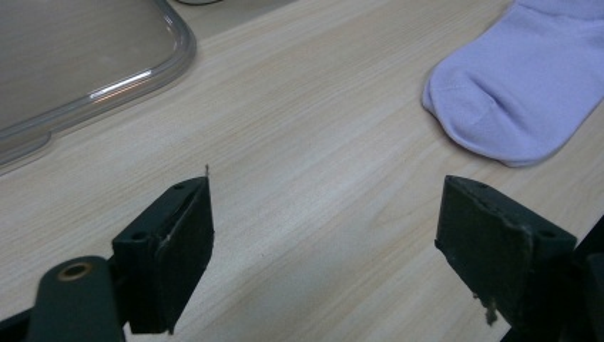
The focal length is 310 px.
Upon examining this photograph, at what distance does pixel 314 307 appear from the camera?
0.412 ft

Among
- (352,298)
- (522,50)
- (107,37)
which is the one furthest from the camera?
(522,50)

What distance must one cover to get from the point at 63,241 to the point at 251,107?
0.358 feet

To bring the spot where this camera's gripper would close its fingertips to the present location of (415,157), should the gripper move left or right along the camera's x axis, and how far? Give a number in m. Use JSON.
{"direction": "right", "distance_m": 0.051}

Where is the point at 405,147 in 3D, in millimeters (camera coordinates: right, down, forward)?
(56, -13, 169)

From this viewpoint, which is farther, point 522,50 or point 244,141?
point 522,50

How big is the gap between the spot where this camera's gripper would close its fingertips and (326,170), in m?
0.05

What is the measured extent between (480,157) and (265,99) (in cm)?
12.5

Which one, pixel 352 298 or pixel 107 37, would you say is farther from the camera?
pixel 107 37

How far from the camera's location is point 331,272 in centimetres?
13.3

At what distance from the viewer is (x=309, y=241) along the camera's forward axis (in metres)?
0.14

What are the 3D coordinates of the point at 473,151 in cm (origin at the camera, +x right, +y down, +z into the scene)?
(9.5, -1.1, 17.1)

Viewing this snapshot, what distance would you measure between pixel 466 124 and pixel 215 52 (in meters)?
0.16

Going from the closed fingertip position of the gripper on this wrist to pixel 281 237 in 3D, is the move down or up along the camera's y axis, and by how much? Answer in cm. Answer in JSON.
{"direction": "down", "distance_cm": 2.2}

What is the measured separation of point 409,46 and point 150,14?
180mm

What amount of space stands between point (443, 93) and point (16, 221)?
232 millimetres

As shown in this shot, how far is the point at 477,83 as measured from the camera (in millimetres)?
199

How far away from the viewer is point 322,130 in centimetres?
17.2

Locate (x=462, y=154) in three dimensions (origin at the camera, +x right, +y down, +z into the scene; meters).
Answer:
(0.088, -0.009, 0.169)

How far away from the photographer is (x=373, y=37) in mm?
215

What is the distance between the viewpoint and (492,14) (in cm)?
23.9

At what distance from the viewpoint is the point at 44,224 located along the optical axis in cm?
13.6

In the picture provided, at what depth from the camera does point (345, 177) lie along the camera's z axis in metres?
0.16

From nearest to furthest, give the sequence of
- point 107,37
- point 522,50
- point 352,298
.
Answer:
point 352,298
point 107,37
point 522,50

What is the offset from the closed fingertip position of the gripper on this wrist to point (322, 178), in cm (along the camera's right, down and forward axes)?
(0.1, -0.4, 4.3)

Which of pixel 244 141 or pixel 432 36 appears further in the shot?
pixel 432 36

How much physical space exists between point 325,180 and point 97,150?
0.384 ft
